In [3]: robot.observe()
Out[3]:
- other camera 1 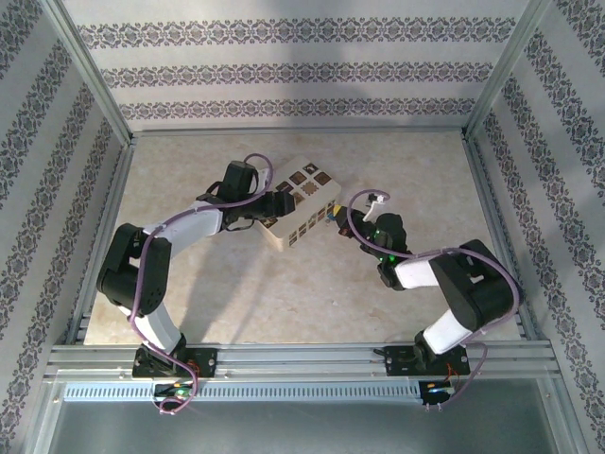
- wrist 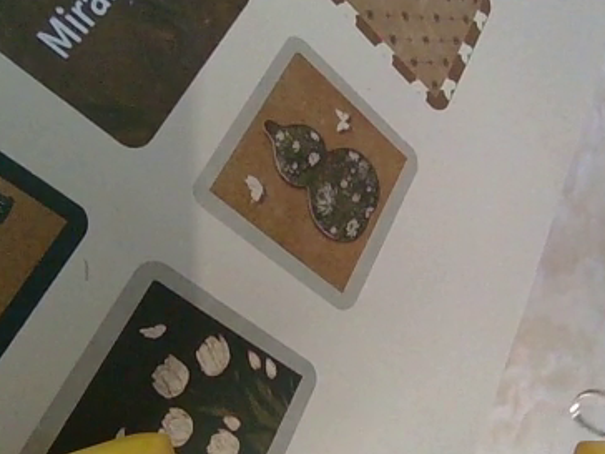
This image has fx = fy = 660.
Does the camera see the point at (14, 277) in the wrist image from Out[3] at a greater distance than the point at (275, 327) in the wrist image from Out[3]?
no
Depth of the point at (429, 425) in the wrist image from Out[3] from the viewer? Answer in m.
0.135 meters or so.
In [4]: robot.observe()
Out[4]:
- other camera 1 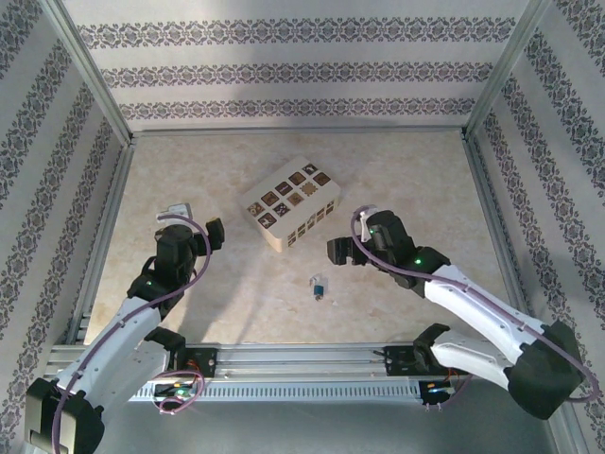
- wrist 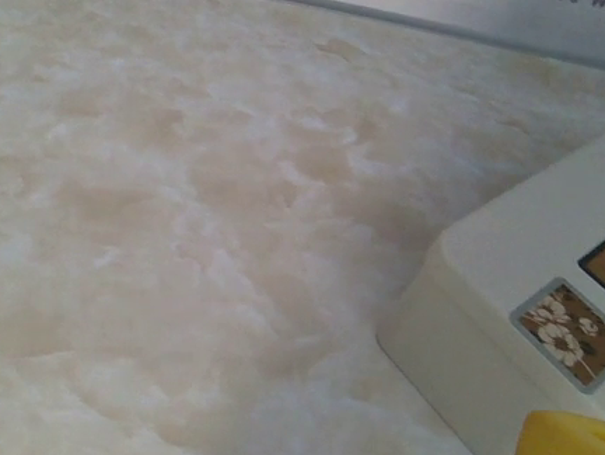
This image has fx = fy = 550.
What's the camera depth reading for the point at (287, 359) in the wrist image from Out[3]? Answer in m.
Depth: 0.115 meters.
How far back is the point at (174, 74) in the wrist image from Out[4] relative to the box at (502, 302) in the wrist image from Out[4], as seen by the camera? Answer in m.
by 0.176 meters
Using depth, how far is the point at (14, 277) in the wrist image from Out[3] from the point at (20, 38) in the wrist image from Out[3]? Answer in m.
It comes to 0.033 meters.
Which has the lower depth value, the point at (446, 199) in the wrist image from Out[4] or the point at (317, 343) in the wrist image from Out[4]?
The point at (317, 343) in the wrist image from Out[4] is closer.
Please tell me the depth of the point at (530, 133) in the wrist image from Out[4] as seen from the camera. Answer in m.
0.462 meters from the camera.
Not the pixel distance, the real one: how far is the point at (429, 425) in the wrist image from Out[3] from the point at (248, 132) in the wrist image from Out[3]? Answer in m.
They're about 0.071 meters apart.
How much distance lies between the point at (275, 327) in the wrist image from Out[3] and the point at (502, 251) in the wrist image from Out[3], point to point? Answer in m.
They're about 0.065 meters apart.
